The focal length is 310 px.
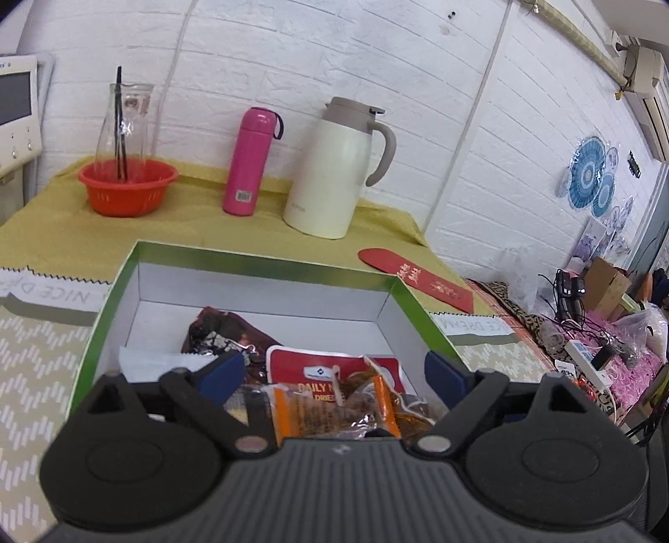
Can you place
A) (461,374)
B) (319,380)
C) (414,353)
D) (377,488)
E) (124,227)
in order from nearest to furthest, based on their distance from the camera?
(377,488)
(461,374)
(319,380)
(414,353)
(124,227)

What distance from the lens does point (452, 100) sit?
620 millimetres

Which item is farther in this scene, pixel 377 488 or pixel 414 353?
pixel 414 353

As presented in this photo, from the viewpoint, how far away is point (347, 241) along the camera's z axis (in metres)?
0.60

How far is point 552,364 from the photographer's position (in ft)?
1.95

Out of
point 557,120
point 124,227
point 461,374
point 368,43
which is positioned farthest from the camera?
point 557,120

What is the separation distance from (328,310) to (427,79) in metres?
0.57

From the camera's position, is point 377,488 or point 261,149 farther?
point 261,149

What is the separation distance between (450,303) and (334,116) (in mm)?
378

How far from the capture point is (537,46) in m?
0.57

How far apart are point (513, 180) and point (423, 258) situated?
441mm

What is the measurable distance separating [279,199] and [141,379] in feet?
1.66

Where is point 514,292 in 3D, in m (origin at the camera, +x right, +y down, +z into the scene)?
(0.515, 0.044, 0.846)

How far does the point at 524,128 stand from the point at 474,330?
2.151 ft

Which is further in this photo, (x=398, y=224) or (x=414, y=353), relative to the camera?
(x=398, y=224)

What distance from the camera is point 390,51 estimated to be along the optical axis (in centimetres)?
51.9

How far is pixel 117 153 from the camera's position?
0.36 meters

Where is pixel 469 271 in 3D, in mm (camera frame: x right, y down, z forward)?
(397, -21, 938)

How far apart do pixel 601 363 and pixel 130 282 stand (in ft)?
3.18

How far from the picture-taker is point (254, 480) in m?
0.05

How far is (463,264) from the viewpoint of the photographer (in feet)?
2.99

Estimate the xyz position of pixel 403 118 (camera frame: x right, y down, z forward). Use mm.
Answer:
(129, -352, 616)

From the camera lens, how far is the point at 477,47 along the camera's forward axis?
55.0 cm
